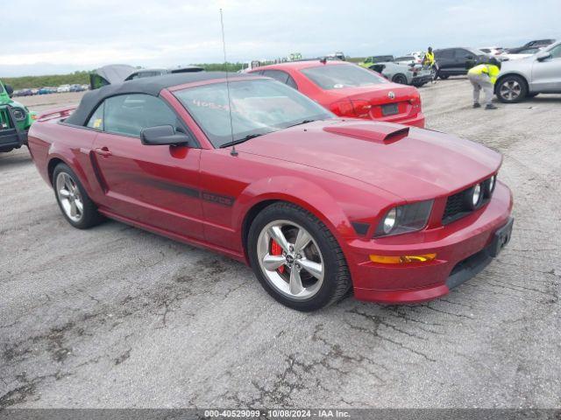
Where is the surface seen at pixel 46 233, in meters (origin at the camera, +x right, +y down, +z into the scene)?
(-2.45, 0.24, 5.07)

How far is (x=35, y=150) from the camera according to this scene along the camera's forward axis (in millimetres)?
5395

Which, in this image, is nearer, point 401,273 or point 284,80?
point 401,273

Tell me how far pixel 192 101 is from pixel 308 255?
162 cm

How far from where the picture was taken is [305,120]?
409 centimetres

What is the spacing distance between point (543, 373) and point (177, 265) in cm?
274

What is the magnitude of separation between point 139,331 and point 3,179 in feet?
19.6

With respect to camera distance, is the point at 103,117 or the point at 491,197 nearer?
the point at 491,197

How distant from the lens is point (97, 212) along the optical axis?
491 cm

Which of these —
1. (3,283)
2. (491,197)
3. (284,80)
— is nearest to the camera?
(491,197)

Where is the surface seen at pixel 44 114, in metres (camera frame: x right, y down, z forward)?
(-2.91, -1.18, 5.98)

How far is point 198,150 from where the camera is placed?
355 cm

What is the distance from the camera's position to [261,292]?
138 inches

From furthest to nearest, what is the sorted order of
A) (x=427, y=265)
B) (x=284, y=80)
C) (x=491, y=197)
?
(x=284, y=80)
(x=491, y=197)
(x=427, y=265)

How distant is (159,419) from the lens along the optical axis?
235 cm

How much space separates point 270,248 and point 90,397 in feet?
4.54

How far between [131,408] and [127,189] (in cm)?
222

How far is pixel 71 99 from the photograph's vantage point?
92.7ft

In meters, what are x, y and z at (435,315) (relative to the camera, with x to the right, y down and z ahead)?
(0.98, 0.67, 3.06)

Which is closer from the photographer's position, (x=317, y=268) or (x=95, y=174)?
(x=317, y=268)

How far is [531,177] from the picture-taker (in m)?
5.84

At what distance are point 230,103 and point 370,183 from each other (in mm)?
1569

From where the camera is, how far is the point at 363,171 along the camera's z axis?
291 centimetres
